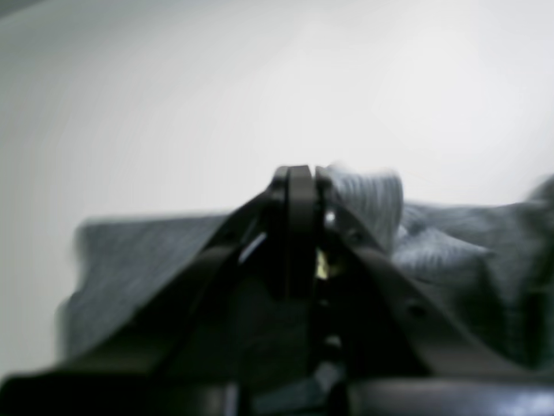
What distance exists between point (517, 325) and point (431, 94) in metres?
0.189

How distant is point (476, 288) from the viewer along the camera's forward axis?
196 millimetres

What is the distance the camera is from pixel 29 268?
27.1cm

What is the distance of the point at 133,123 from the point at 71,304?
16.4 cm

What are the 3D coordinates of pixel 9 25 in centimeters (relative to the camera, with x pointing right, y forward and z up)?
(-31.5, 38.9, 21.5)

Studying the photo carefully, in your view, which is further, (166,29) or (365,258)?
(166,29)

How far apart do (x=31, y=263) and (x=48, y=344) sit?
0.069 metres

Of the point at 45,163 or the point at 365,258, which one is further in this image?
the point at 45,163

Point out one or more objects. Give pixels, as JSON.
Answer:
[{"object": "T-shirt", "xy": [369, 197]}]

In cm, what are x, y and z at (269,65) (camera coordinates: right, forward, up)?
(-0.7, 30.2, 13.6)

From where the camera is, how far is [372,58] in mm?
286

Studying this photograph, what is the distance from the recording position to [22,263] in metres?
0.274

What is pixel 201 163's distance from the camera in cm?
27.6

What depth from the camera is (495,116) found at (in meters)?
0.245

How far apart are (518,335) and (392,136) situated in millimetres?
165

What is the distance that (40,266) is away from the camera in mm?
270

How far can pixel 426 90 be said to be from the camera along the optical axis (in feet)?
0.866
